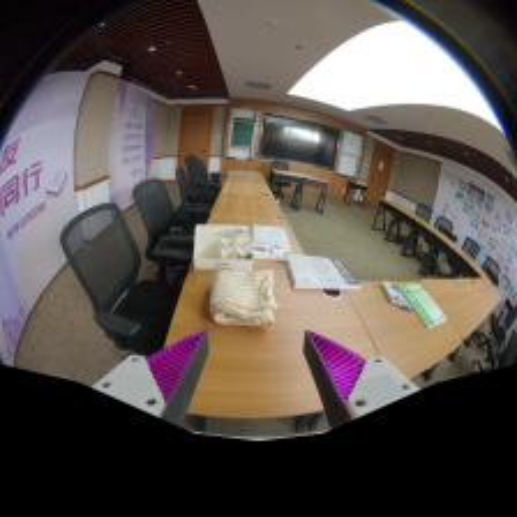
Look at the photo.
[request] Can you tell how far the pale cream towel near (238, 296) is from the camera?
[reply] 54.5 cm
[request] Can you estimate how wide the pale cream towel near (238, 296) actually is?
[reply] 17.1 cm
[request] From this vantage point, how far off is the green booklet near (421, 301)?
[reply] 68.5 cm
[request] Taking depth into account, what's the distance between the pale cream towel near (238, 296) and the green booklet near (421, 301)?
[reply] 82.3 cm
